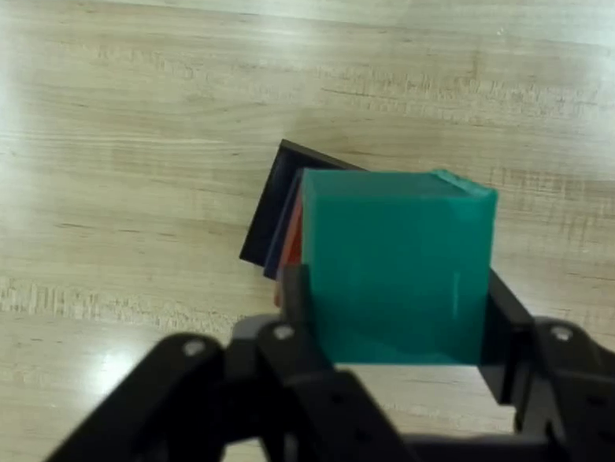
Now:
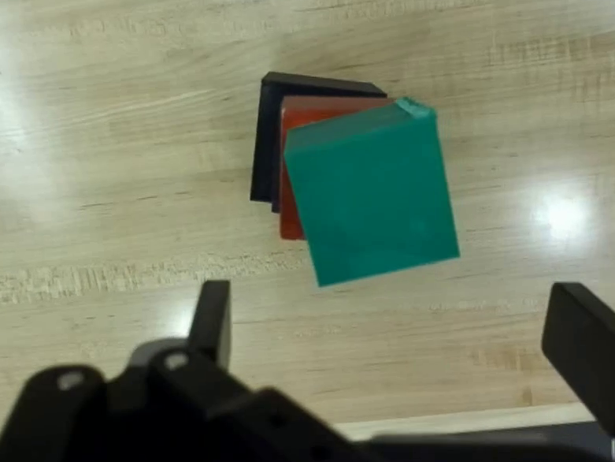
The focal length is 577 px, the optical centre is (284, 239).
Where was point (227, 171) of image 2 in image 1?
[217, 223]
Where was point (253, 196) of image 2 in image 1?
[243, 254]
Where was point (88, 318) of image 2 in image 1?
[34, 339]
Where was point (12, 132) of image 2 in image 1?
[12, 133]
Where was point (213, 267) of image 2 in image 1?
[178, 316]
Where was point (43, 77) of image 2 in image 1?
[59, 89]
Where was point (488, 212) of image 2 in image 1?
hidden
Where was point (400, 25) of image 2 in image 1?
[415, 127]
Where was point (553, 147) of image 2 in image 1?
[534, 274]
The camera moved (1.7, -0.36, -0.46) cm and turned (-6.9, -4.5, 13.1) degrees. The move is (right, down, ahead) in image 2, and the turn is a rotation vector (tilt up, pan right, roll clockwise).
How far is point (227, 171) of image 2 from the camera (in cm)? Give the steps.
Same point in image 1: (217, 223)
Lens distortion: small
With the camera's turn undone = (217, 223) rotated by (6.9, 4.5, -13.1) degrees = (252, 164)
Disparity in x = 252 − 227 = 25 px
Pixels from centre = 252 − 284 = -32 px
Depth = (focal length × move right − pixels from centre × move ahead) ÷ disparity = (577 × 1.7 − (-32) × (-0.46)) ÷ 25 = (980.9 − 14.72) ÷ 25 = 966.18 ÷ 25 = 38.6 cm
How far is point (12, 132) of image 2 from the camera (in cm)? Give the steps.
Same point in image 1: (12, 133)
Lens distortion: small
With the camera's turn undone = (12, 133) rotated by (6.9, 4.5, -13.1) degrees = (35, 124)
Disparity in x = 35 − 12 = 23 px
Pixels from centre = 35 − 284 = -249 px
Depth = (focal length × move right − pixels from centre × move ahead) ÷ disparity = (577 × 1.7 − (-249) × (-0.46)) ÷ 23 = (980.9 − 114.54) ÷ 23 = 866.36 ÷ 23 = 37.7 cm
